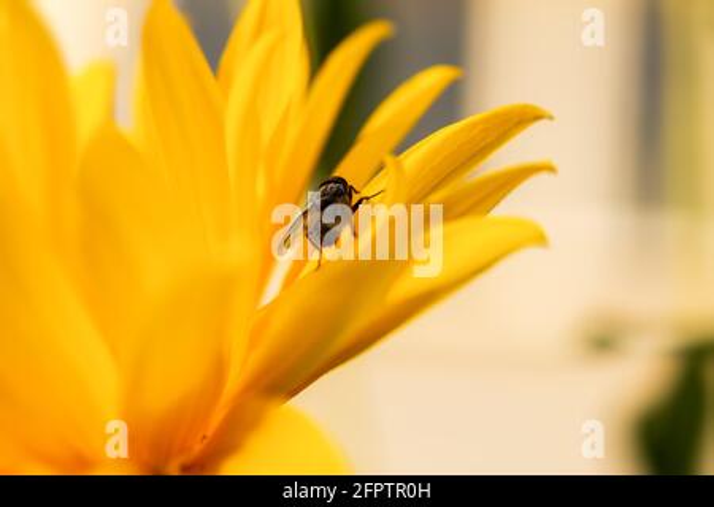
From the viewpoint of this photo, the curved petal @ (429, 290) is 13.9 cm away.
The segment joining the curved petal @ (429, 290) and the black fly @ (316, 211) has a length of 2.0 cm.
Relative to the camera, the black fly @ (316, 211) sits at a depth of 15.6 cm.
